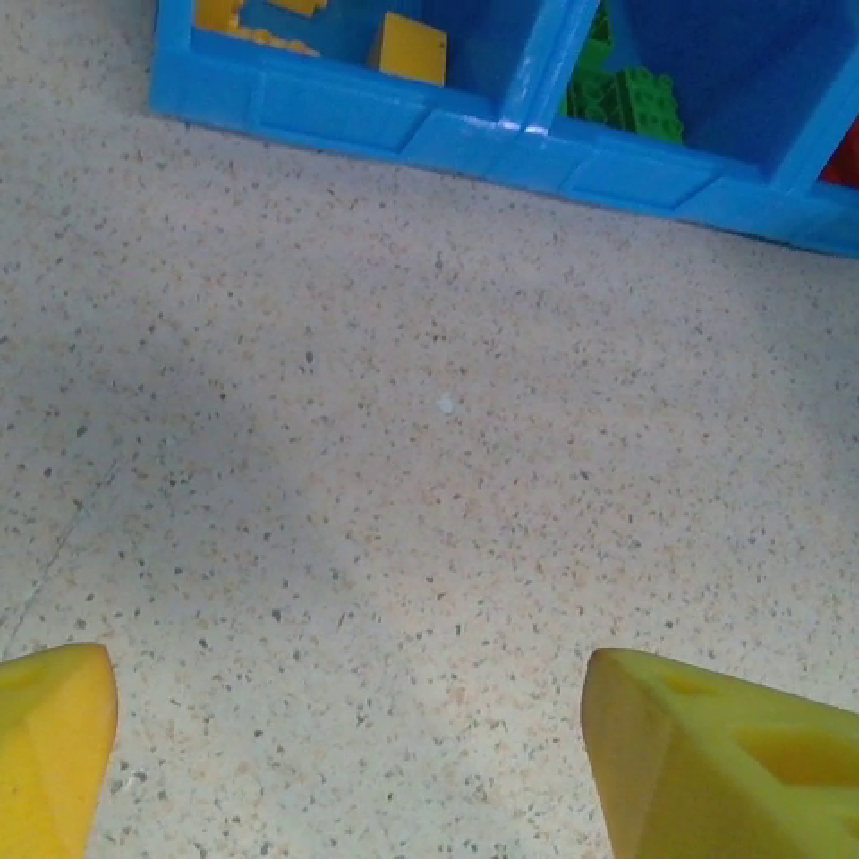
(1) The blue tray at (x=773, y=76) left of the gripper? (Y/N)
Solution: N.
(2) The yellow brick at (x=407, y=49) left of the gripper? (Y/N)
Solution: N.
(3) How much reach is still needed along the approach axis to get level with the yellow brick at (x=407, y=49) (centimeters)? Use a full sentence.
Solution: Along the gripper's pointing direction, the yellow brick at (x=407, y=49) lies ahead of the fingertips by 29.9cm.
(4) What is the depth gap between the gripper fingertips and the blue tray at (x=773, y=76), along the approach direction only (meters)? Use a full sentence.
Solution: Only counting the approach direction, the blue tray at (x=773, y=76) is forward of the fingertip plane by 0.318m.
